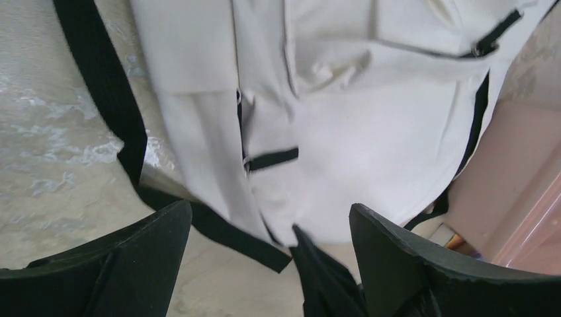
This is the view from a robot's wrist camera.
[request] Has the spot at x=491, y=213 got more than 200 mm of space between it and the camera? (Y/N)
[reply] Y
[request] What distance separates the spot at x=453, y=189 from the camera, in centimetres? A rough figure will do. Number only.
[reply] 42
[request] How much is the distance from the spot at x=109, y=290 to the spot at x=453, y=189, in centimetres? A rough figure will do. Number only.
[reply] 46
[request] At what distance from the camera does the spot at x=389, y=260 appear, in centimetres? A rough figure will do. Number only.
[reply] 9
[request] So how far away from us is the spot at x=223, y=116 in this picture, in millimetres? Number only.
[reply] 182
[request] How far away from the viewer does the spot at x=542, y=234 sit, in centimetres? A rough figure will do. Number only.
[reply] 32
